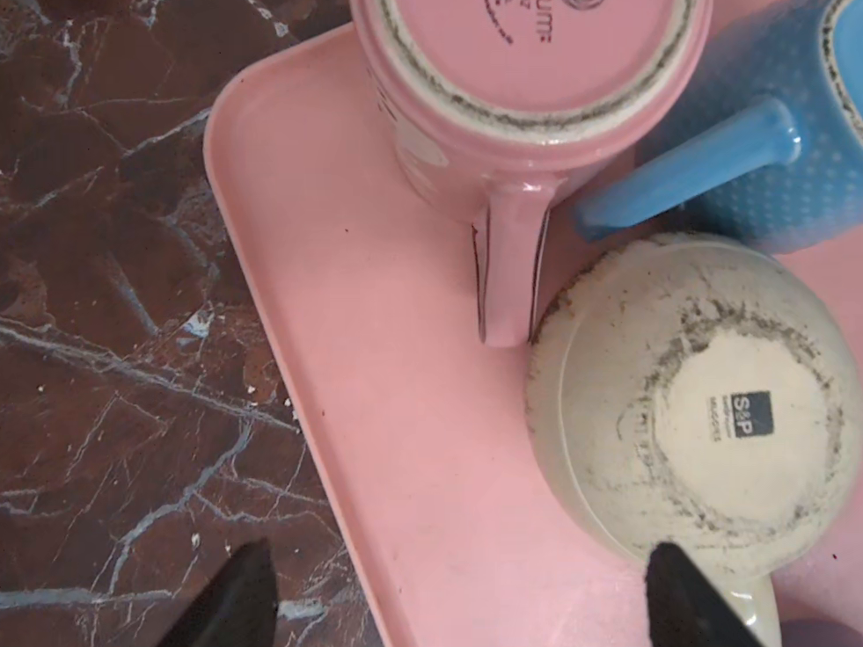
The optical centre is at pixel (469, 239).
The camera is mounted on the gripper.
Determine where the cream mug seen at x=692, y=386 lies with respect to the gripper's fingertips, reporting x, y, z in mm with camera axes x right, y down, z forward.
(59, -16, 61)
